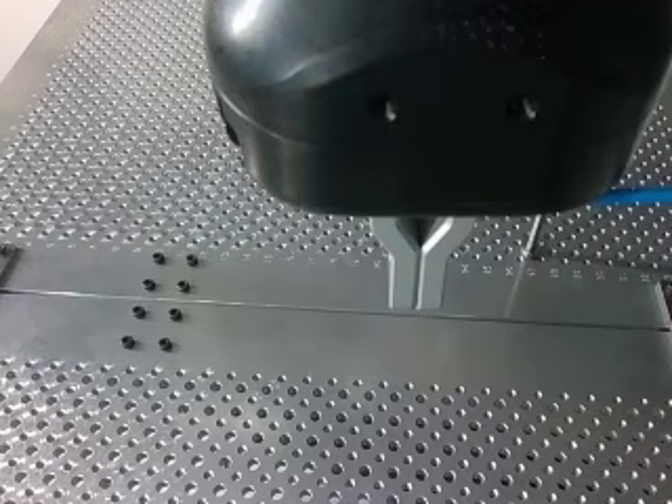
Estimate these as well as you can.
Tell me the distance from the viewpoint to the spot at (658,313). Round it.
About 53 cm
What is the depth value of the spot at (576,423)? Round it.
About 47 cm
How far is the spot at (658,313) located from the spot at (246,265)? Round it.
About 36 cm
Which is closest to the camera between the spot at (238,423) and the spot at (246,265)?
The spot at (238,423)
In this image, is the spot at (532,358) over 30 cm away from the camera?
Yes
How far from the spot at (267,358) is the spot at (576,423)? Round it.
About 24 cm
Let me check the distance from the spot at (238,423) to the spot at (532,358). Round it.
About 24 cm
